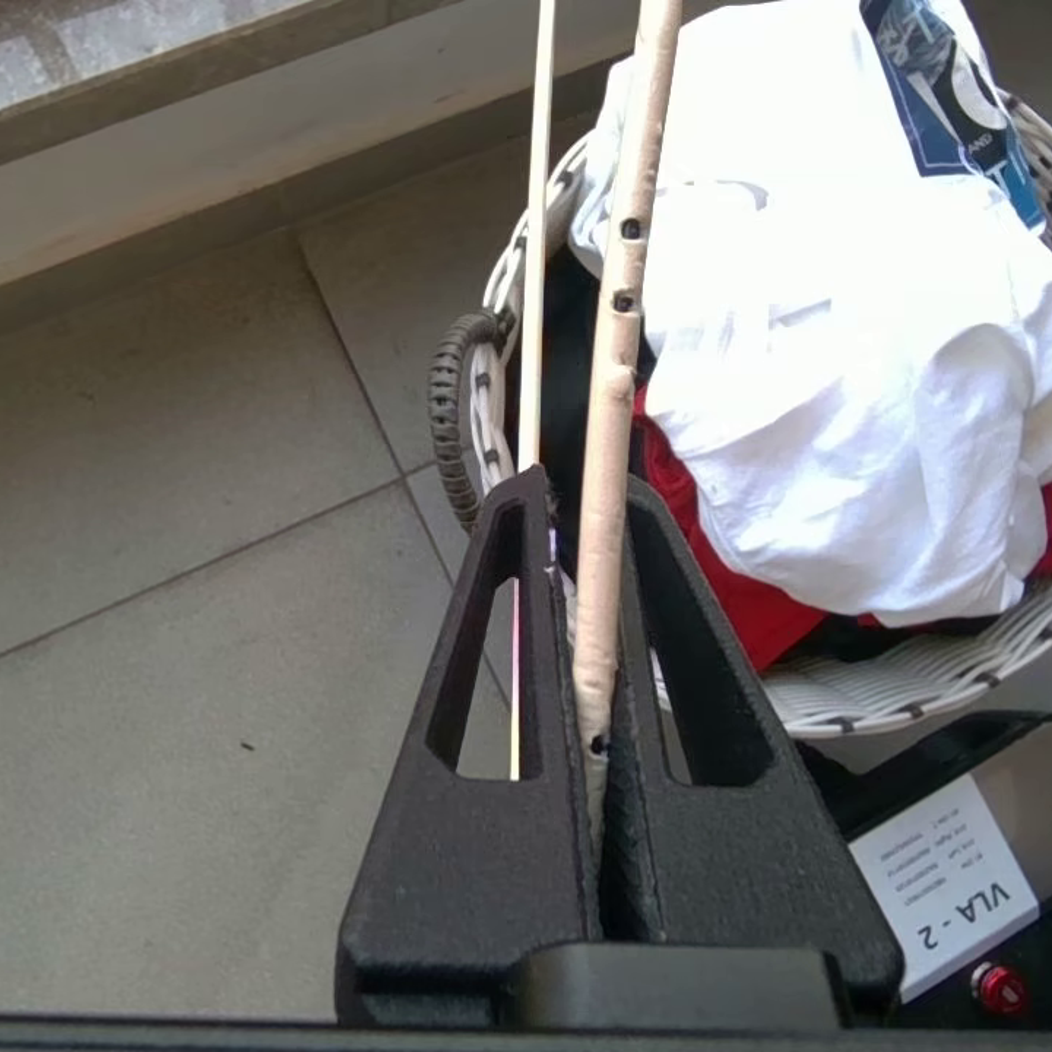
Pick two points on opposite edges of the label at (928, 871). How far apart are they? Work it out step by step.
True size ≈ 9.3 cm
Opposite edges: (898, 815), (975, 958)
Size in pixels = √((975 - 898)² + (958 - 815)²) = 162 px
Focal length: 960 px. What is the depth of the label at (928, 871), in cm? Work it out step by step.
Depth = focal length · true size / size in pixels = 960 · 9.3 / 162 = 55.1 cm
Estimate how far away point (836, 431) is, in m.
0.41
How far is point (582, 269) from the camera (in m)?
0.51
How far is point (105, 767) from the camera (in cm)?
73.7
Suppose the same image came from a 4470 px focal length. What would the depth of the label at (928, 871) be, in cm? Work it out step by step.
Depth = focal length · true size / size in pixels = 4470 · 9.3 / 162 = 256.6 cm
